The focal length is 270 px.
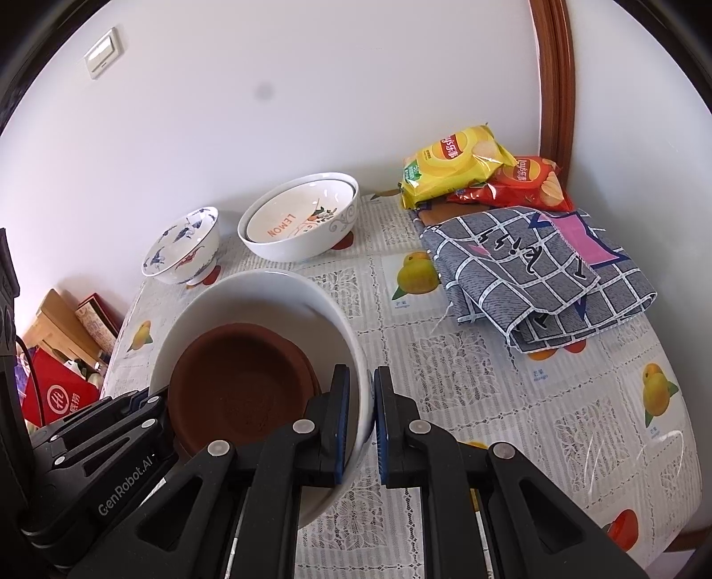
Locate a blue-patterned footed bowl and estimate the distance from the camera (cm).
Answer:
(182, 245), 46.8 cm

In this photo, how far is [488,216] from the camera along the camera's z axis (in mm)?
307

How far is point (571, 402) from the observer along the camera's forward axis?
195 mm

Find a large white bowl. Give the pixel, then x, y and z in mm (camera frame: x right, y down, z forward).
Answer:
(267, 285), at (-46, -9, 129)

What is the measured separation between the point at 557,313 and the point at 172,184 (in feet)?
2.16

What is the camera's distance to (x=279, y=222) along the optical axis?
1.475 ft

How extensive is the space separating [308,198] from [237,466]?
462mm

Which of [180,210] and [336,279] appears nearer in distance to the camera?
[336,279]

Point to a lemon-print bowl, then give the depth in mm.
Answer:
(298, 218), 457 mm

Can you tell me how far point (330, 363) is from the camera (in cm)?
12.3

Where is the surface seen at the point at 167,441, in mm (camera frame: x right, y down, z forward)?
(-84, 59, 86)

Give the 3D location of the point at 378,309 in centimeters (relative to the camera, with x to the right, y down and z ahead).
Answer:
(2.0, 0.7, 31.6)

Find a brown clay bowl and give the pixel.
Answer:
(240, 379)

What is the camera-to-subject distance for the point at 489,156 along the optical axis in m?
0.31

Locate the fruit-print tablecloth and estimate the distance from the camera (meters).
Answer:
(489,379), 0.235 meters

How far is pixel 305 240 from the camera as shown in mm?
336

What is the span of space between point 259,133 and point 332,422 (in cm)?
48.9

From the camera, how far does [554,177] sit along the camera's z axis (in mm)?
299

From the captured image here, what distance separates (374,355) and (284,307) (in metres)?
0.16

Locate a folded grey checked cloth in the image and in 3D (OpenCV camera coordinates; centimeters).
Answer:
(534, 276), at (19.0, -3.0, 25.9)

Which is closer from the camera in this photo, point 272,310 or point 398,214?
point 272,310

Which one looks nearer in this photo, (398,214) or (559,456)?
(559,456)

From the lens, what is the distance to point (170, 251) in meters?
0.45
